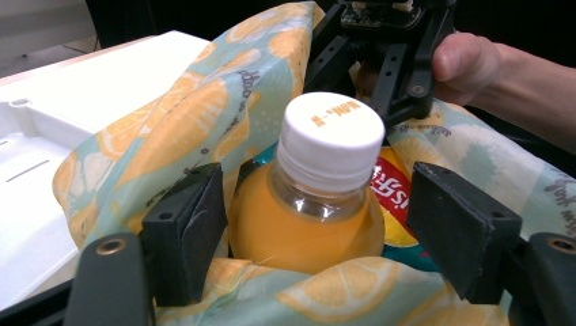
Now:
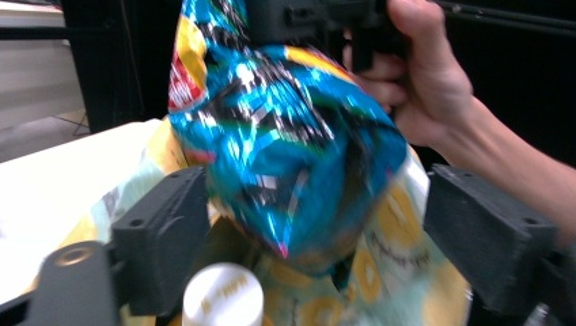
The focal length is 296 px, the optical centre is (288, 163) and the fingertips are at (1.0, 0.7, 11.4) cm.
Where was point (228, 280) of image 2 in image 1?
[337, 104]
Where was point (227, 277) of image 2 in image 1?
[334, 99]
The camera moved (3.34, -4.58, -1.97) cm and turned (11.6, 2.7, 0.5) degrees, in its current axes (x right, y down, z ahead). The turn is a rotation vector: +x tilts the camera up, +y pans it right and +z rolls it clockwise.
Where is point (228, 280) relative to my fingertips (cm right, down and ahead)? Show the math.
In image 1: (337, 104)
Lens distortion: small
With the camera's turn undone = (337, 104) rotated by (-11.6, -2.7, -0.5) degrees = (322, 165)
Shift in y = 165 − 280 = -115 px
Pixels from centre = 165 − 163 = 2 px
Depth = (focal length × move down − pixels from centre × move ahead) / shift = (296 × (-4.58) − 2 × (-1.97)) / (-115) = (-1355.68 − (-3.94)) / (-115) = -1351.74 / (-115) = 11.8 cm
Right of the camera = (x − centre x) × depth / focal length = (228 − 288) × 11.8 / 296 = -2.4 cm
Down from the camera = (y − centre y) × depth / focal length = (280 − 163) × 11.8 / 296 = 4.7 cm
From the fingertips = (right, down, depth) − fingertips = (-2.4, 4.7, 11.8) − (1.0, 0.7, 11.4) = (-3.4, 4.0, 0.4) cm
Between the fingers? no
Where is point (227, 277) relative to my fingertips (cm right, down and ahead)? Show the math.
In image 1: (334, 99)
Lens distortion: small
With the camera's turn undone = (334, 99) rotated by (-11.6, -2.7, -0.5) degrees = (319, 160)
Shift in y = 160 − 277 = -117 px
Pixels from centre = 160 − 163 = -3 px
Depth = (focal length × move down − pixels from centre × move ahead) / shift = (296 × (-4.58) − (-3) × (-1.97)) / (-117) = (-1355.68 − 5.91) / (-117) = -1361.59 / (-117) = 11.6 cm
Right of the camera = (x − centre x) × depth / focal length = (227 − 288) × 11.6 / 296 = -2.4 cm
Down from the camera = (y − centre y) × depth / focal length = (277 − 163) × 11.6 / 296 = 4.5 cm
From the fingertips = (right, down, depth) − fingertips = (-2.4, 4.5, 11.6) − (1.0, 0.7, 11.4) = (-3.4, 3.8, 0.2) cm
Between the fingers? no
